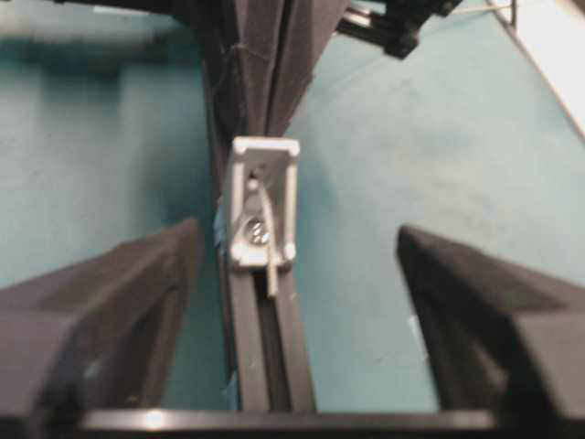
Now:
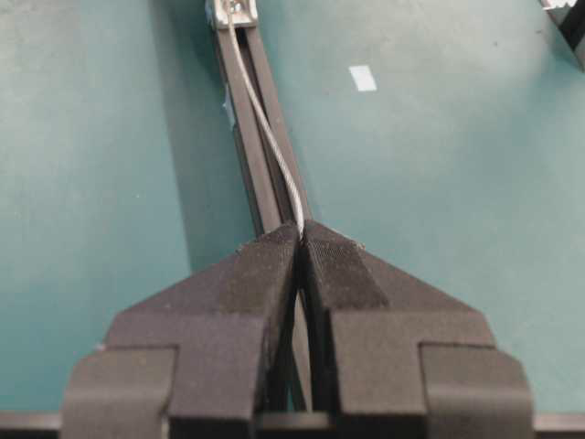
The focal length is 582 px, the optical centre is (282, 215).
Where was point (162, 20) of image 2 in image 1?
[147, 219]
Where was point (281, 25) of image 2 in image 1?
[319, 239]
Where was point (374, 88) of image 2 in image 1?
hidden
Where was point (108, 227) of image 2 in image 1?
out of view
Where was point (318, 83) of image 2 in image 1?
[371, 343]
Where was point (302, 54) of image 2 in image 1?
[347, 290]
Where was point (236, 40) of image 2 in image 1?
[257, 290]
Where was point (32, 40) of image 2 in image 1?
out of view
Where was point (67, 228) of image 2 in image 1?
out of view
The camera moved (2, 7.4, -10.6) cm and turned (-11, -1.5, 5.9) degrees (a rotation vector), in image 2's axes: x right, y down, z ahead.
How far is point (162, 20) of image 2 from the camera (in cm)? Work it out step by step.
Same point in image 1: (147, 219)
Lens distortion: small
Corrected for the turn = (147, 219) rotated by (11, 1.5, -5.9) degrees = (156, 120)
Shift in y = 120 - 20 = 100 px
Pixels from centre = 120 - 215 = -95 px
Depth = (focal length * move down - pixels from centre * move ahead) / shift = (582 * 7.4 - (-95) * (-10.6)) / 100 = (4306.8 - 1007) / 100 = 3299.8 / 100 = 33.0 cm
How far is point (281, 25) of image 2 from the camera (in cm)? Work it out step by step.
Same point in image 1: (319, 239)
Lens distortion: small
Corrected for the turn = (319, 239) rotated by (11, 1.5, -5.9) degrees = (331, 122)
Shift in y = 122 - 25 = 97 px
Pixels from centre = 122 - 215 = -93 px
Depth = (focal length * move down - pixels from centre * move ahead) / shift = (582 * 7.4 - (-93) * (-10.6)) / 97 = (4306.8 - 985.8) / 97 = 3321 / 97 = 34.2 cm
